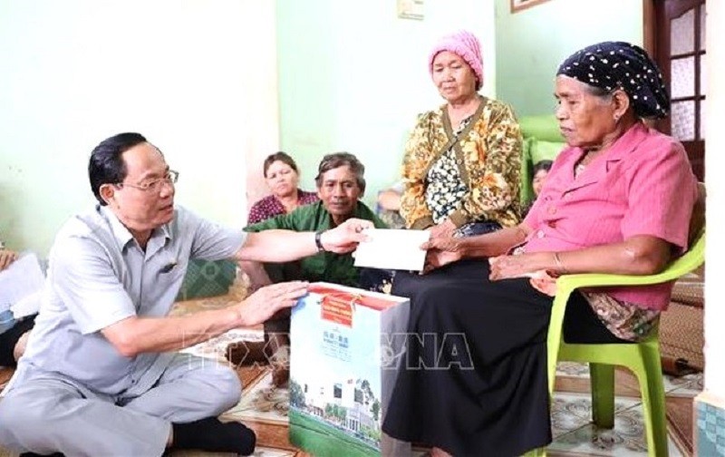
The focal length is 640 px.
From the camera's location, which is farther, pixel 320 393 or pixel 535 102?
pixel 535 102

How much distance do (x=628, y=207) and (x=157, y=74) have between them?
3.01m

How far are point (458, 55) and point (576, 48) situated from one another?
11.7 feet

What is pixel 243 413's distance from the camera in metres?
2.08

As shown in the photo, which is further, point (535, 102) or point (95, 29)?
point (535, 102)

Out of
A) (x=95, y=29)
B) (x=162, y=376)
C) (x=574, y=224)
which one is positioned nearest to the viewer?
(x=574, y=224)

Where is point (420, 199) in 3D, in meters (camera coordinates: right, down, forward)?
(0.20, -0.10, 2.18)

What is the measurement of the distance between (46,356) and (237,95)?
230 centimetres

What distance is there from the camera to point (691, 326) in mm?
2928

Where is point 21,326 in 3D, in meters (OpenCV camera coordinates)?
(-1.39, 0.40, 2.62)

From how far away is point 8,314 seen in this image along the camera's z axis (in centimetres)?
260

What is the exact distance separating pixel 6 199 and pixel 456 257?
277cm

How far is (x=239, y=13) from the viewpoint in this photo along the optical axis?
364 centimetres

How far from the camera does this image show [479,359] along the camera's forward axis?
1.44 meters

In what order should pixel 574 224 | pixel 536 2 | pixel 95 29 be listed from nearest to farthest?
pixel 574 224 < pixel 95 29 < pixel 536 2

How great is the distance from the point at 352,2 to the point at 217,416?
2732mm

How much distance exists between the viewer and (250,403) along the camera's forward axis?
7.12ft

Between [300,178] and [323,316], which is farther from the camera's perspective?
[300,178]

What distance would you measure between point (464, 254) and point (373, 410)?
0.57 metres

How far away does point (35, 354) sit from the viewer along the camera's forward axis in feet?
5.57

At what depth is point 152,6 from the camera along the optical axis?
3.67m

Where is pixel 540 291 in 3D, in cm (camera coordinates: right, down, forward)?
(42, 15, 151)

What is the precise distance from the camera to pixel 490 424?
4.69 feet
